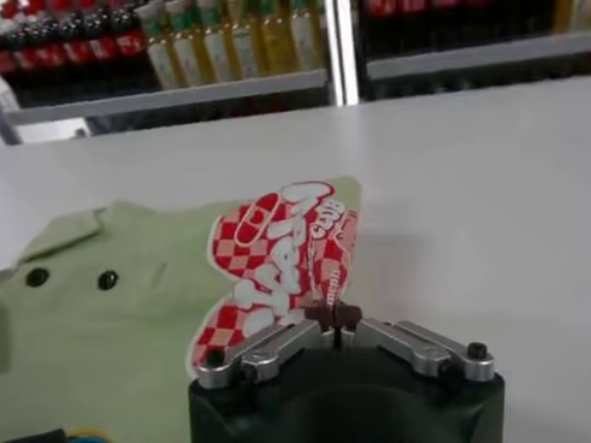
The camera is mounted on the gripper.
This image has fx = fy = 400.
Straight-line distance, the point at (x=457, y=188) to the point at (x=496, y=104)? (in cm) -> 19.1 cm.
Depth-wise, which is further back, the point at (x=468, y=182) or the point at (x=502, y=130)? -> The point at (x=502, y=130).
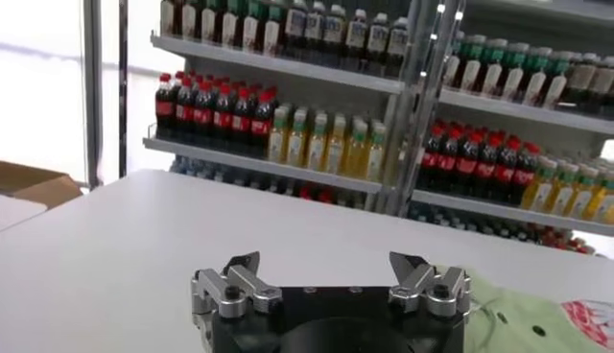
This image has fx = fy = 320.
Straight-line distance, the point at (x=535, y=39) to the point at (x=197, y=189)? (in cm) -> 146.0 cm.
Depth-wise, which is further back, the point at (x=44, y=90) or the point at (x=387, y=19)? -> The point at (x=44, y=90).
